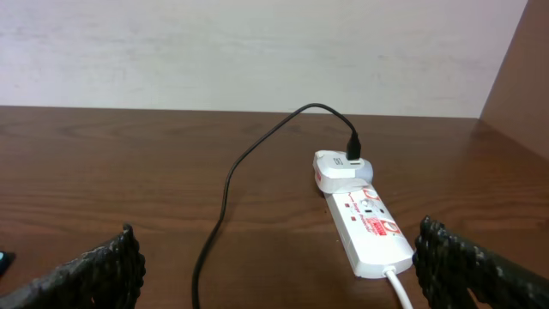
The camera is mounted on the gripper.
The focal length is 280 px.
### Could you estimate how far pixel 472,229 is from the camera?
A) 7 in
B) 19 in
C) 10 in
D) 14 in
D

### Is pixel 407,190 at a shallower depth than pixel 310,42?
A) No
B) Yes
B

### Need to know if pixel 450,187 is further from the camera than pixel 358,239.
A) No
B) Yes
B

### How far is pixel 160,72 from where the picture was taken?
A) 22 in
B) 9 in
C) 14 in
D) 36 in
A

### How far does the camera sit from pixel 152,221?
A) 21 in
B) 5 in
C) 8 in
D) 13 in
D

